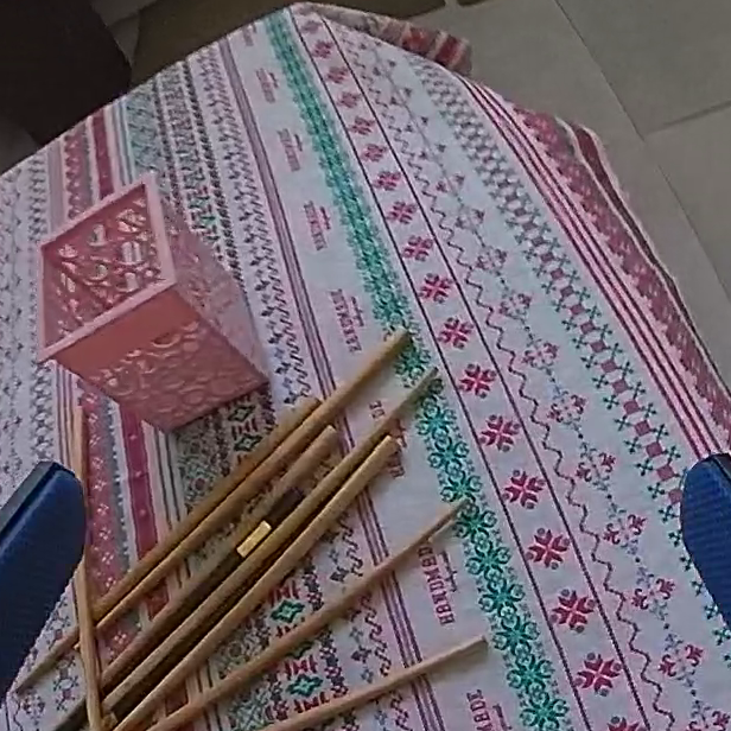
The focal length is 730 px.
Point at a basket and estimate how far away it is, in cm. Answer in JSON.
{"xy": [148, 312], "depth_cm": 30.2}
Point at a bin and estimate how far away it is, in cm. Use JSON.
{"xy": [18, 27], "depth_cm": 89.7}
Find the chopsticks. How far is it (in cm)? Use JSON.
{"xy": [255, 585], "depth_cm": 30.5}
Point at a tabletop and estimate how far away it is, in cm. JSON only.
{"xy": [516, 668], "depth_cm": 25.5}
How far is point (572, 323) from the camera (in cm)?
33.3
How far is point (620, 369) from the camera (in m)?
0.312
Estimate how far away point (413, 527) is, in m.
0.304
